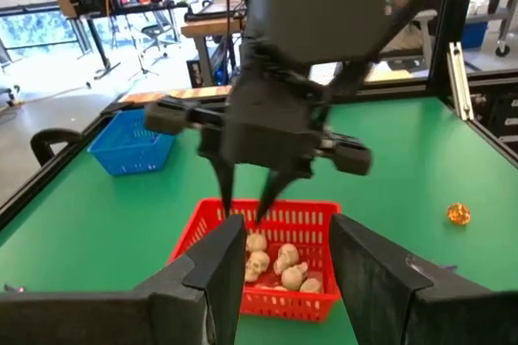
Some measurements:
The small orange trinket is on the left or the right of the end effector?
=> right
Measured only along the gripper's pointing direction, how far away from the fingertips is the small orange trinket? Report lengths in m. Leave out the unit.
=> 0.212
